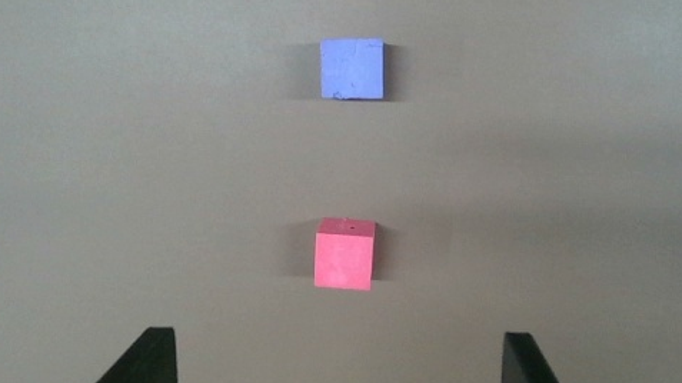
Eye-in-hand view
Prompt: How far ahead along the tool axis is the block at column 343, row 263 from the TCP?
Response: 41.0cm.

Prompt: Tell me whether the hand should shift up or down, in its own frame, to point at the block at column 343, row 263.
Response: Down.

